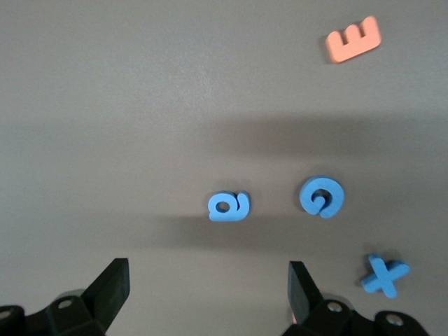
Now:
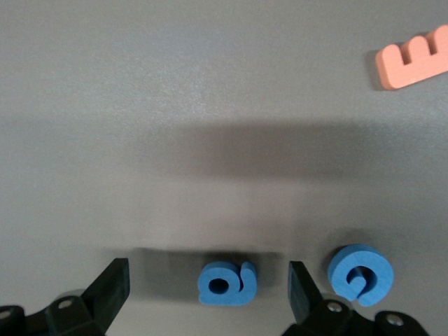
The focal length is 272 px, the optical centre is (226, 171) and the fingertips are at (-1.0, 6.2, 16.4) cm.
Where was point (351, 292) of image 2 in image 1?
[315, 208]
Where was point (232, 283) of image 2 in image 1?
[231, 204]
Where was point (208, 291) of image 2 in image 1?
[215, 211]
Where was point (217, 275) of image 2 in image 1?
[221, 199]
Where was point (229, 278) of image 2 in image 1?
[230, 201]
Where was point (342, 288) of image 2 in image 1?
[308, 205]
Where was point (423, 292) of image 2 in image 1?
[367, 208]
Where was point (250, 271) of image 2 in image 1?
[244, 196]
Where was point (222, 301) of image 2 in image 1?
[226, 217]
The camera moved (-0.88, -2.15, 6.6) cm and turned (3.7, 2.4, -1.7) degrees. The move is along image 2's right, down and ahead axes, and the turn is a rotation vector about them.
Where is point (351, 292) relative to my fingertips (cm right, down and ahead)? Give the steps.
Match in image 1: (315, 208)
Lens distortion: small
Without the rotation = (315, 208) rotated by (-3.7, -2.4, 1.7) degrees = (302, 228)
Disparity in y = 228 - 292 = -64 px
Pixels from centre = 228 - 171 = 57 px
Depth = (focal length · move down - pixels from centre · move ahead) / disparity = (272 · (-2.15) - 57 · 6.6) / (-64) = (-584.8 - 376.2) / (-64) = -961 / (-64) = 15.0 cm
Right of the camera ≈ 7.0 cm
Down from the camera ≈ 6.8 cm
Offset = (right, down, depth) - fingertips = (7.0, 6.8, 15.0) - (-1.0, 6.2, 16.4) = (8.0, 0.6, -1.4) cm
Would closing now pinch that exact spot? no
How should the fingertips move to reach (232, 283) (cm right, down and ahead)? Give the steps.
Match in image 1: (231, 204)
Lens distortion: small
Without the rotation = (231, 204) rotated by (-3.7, -2.4, 1.7) degrees = (218, 222)
Disparity in y = 222 - 283 = -61 px
Pixels from centre = 222 - 171 = 51 px
Depth = (focal length · move down - pixels from centre · move ahead) / disparity = (272 · (-2.15) - 51 · 6.6) / (-61) = (-584.8 - 336.6) / (-61) = -921.4 / (-61) = 15.1 cm
Right of the camera = (x - centre x) · depth / focal length = (232 - 226) · 15.1 / 272 = 0.3 cm
Down from the camera = (y - centre y) · depth / focal length = (283 - 171) · 15.1 / 272 = 6.2 cm
Offset = (right, down, depth) - fingertips = (0.3, 6.2, 15.1) - (-1.0, 6.2, 16.4) = (1.3, 0.0, -1.3) cm
Would closing now pinch that exact spot? yes
